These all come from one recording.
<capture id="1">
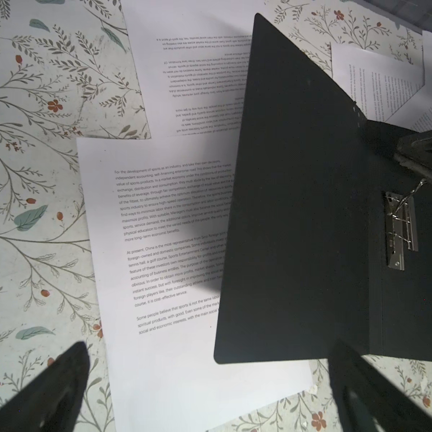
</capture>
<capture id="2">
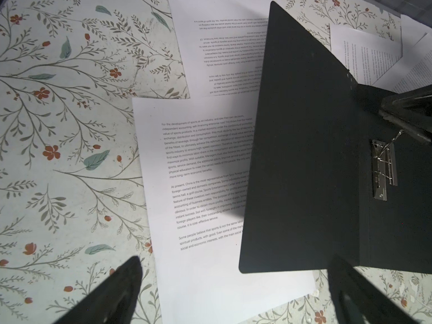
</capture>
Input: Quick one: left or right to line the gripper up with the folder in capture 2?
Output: Right
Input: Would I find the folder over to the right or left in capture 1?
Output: Right
